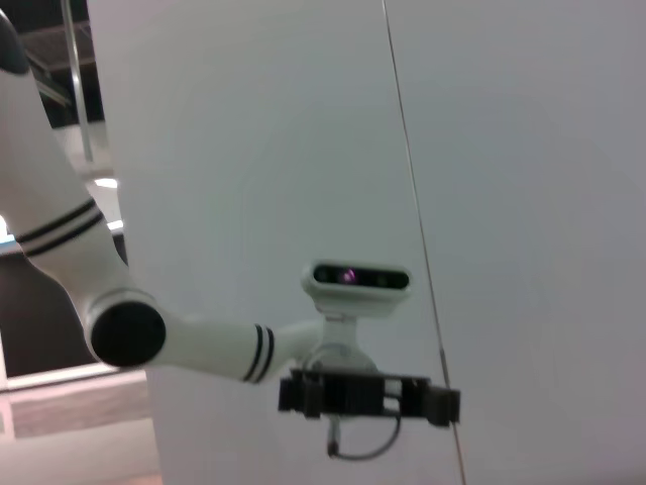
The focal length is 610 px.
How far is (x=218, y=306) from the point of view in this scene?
31.18 inches

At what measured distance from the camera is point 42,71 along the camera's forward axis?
3.651 meters

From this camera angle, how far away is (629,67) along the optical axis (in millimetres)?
795

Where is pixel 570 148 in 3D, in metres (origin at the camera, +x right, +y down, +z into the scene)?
(0.310, -0.124, 0.793)

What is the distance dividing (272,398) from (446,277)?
272 millimetres

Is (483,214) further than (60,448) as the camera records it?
No

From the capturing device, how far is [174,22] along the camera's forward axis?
32.13 inches

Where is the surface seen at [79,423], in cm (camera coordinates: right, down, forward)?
(-193.1, 138.7, 475.9)

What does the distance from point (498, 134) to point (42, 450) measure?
13.074 ft

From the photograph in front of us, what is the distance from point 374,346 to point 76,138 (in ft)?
10.670

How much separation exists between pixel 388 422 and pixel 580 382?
24.8cm

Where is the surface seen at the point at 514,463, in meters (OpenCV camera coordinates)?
(0.232, 0.276, 0.776)

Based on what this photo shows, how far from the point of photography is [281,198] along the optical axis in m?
0.799

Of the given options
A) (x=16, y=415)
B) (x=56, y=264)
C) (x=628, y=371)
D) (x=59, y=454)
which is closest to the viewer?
(x=56, y=264)

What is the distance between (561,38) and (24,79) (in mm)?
643

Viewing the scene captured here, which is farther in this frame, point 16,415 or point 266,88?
point 16,415

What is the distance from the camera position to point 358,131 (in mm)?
803

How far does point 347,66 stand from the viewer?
80.8 centimetres

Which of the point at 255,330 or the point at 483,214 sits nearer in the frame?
the point at 255,330

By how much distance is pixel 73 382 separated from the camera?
4.876 meters

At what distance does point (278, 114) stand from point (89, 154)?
2965 millimetres

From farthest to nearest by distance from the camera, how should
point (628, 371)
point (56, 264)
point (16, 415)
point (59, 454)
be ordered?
point (16, 415)
point (59, 454)
point (628, 371)
point (56, 264)

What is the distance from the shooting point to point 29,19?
3.426 meters
